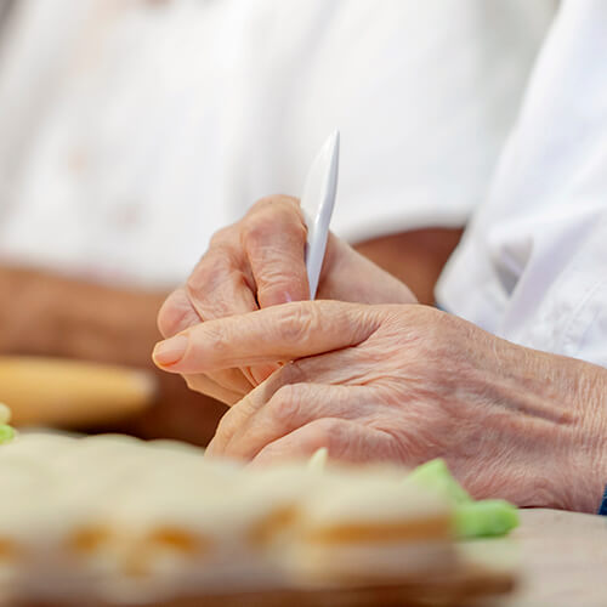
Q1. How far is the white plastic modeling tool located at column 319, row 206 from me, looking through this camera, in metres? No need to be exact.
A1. Around 0.53 m.

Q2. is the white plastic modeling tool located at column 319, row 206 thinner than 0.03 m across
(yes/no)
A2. Yes.

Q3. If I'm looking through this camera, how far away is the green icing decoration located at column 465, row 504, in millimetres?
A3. Around 398 mm.

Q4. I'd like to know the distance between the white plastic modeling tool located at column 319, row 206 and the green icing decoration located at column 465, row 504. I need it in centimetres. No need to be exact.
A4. Around 18 cm.

